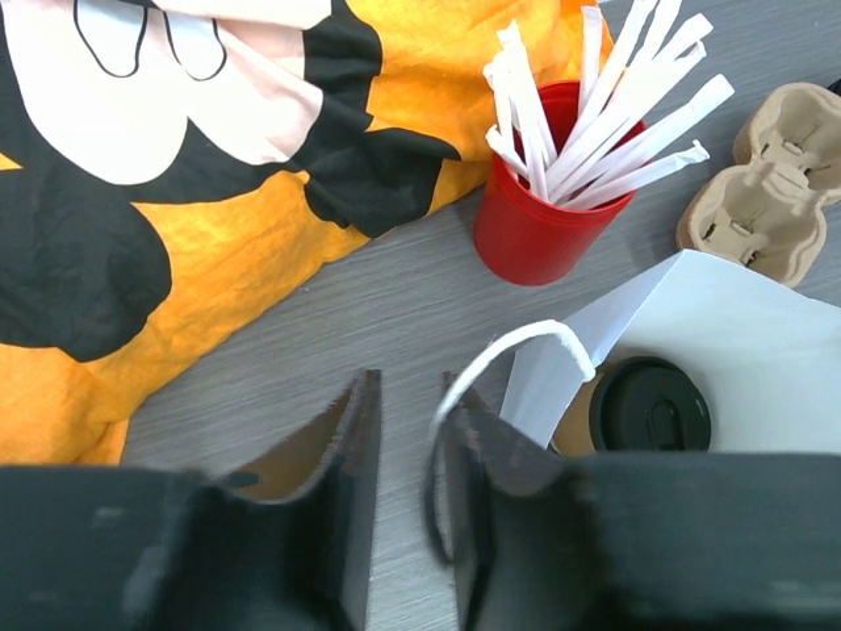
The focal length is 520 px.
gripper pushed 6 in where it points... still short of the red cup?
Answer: Yep
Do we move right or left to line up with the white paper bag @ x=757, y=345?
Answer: right
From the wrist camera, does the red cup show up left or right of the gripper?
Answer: right
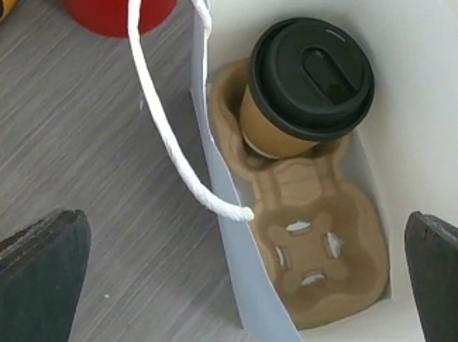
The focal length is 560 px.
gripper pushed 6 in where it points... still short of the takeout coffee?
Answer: Yep
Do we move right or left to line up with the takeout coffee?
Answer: right
